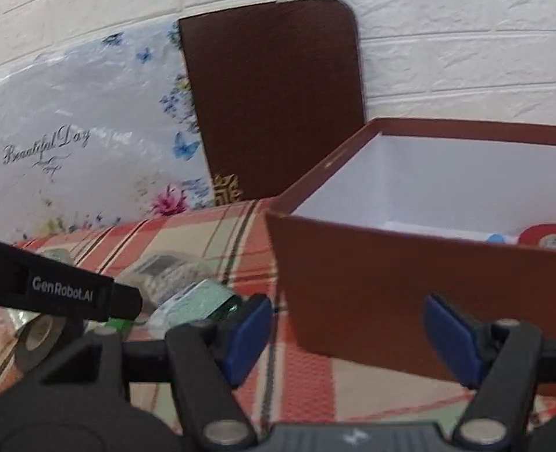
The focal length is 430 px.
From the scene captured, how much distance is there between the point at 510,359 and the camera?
0.237ft

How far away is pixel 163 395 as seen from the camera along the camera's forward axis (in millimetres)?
263

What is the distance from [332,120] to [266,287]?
0.229m

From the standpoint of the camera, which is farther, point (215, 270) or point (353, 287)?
point (215, 270)

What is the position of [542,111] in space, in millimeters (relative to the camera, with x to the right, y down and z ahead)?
(342, -149, 477)

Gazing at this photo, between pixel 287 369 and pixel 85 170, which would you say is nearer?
pixel 287 369

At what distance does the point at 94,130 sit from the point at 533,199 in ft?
1.632

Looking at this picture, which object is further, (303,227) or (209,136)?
(209,136)

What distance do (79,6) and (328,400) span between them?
531 mm

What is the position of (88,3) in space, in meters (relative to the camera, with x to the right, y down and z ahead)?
(-0.256, -0.275, 0.467)

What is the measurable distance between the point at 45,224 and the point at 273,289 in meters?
0.415

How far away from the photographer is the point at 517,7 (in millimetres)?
426

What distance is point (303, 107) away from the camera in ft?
1.588

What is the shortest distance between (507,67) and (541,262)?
0.413 metres

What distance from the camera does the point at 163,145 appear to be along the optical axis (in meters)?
0.514

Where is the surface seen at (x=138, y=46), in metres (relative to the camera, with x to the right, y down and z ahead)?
(-0.173, -0.208, 0.468)

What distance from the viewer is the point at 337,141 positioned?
0.495 m

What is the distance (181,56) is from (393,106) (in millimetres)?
261

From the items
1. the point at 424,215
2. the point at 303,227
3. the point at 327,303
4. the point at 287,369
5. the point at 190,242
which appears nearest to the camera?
the point at 303,227

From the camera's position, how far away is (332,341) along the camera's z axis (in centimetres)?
25.7

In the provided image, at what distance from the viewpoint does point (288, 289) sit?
25.2 cm

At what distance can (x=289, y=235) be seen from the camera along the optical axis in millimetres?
226

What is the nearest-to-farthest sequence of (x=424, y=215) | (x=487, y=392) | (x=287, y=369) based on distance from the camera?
(x=487, y=392), (x=287, y=369), (x=424, y=215)
